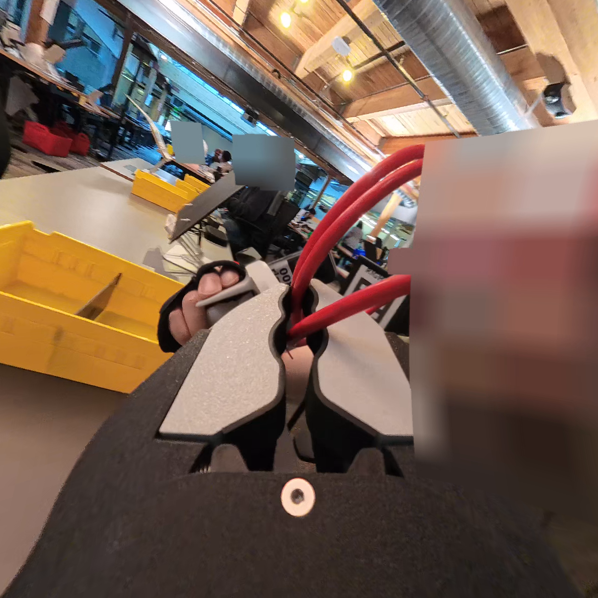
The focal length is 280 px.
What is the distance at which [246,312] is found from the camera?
104 mm

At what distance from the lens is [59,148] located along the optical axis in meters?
3.714

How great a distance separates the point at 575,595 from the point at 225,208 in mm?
2330

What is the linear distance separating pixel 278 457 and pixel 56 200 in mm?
1061

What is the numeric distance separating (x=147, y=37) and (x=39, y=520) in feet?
23.346

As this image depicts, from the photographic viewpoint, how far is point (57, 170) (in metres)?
1.348

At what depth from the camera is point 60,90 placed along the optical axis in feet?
11.622

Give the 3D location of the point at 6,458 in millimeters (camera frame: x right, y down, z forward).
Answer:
(-275, 151, 260)

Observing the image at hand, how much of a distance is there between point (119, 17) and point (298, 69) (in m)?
3.025

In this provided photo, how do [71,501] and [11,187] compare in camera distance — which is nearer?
[71,501]

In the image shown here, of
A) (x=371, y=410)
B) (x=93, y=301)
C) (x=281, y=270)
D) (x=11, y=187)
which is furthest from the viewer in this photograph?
(x=11, y=187)

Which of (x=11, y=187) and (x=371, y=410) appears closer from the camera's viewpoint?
(x=371, y=410)

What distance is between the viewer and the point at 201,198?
1057 millimetres

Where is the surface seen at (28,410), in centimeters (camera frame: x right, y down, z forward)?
(-29.7, 12.3, 30.5)

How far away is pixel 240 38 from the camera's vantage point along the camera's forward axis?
461.0cm

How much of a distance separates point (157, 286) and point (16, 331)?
22.5 centimetres

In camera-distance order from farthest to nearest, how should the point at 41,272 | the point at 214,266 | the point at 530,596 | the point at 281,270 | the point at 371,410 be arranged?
the point at 41,272, the point at 281,270, the point at 214,266, the point at 371,410, the point at 530,596

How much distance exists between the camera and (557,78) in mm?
2143

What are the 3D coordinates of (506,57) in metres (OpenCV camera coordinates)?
(2.035, -2.359, 2.733)

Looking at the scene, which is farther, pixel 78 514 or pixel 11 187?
pixel 11 187

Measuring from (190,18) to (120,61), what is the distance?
5.385ft

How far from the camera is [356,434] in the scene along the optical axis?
65 millimetres

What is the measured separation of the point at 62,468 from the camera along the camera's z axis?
27.5 centimetres
